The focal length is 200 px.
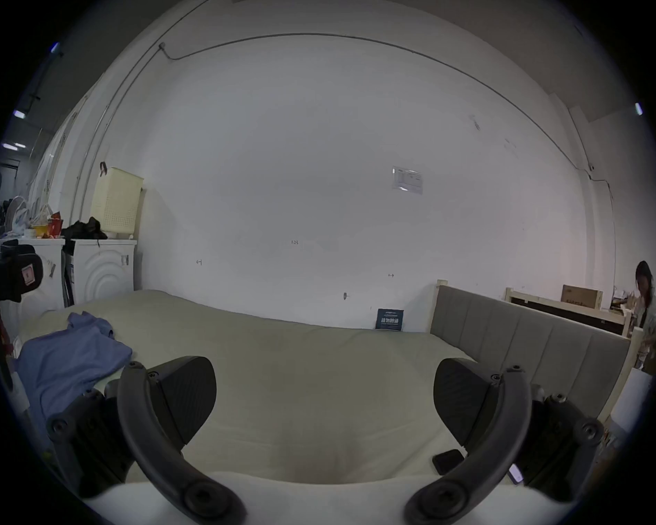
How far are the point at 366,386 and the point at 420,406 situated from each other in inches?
7.18

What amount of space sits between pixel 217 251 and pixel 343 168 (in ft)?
3.097

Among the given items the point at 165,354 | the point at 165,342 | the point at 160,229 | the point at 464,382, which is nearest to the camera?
the point at 464,382

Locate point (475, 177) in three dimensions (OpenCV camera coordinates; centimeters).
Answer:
(115.0, -66.3, 115.0)

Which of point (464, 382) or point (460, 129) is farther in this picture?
point (460, 129)

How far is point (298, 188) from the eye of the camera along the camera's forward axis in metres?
1.115

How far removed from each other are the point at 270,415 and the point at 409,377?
47.8cm

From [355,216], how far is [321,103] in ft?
2.885

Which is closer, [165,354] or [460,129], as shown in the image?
[165,354]

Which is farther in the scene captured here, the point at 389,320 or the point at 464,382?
the point at 389,320

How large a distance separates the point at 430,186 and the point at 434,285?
65.8cm

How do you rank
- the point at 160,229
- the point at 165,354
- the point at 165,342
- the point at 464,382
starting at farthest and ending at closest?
the point at 160,229 → the point at 165,342 → the point at 165,354 → the point at 464,382

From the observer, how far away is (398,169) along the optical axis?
113.1cm

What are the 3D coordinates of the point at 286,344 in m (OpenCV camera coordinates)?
(-0.178, 0.350, 0.780)

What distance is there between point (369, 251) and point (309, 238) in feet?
1.187

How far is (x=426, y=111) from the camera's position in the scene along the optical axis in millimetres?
1118

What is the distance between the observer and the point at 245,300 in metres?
1.117

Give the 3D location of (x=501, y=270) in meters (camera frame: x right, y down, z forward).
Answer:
(1.410, 0.063, 1.186)

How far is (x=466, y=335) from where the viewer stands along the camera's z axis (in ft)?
2.374

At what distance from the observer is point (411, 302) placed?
1155mm

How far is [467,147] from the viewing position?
113.9cm

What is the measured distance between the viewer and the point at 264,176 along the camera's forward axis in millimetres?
1106

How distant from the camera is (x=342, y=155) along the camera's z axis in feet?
3.663
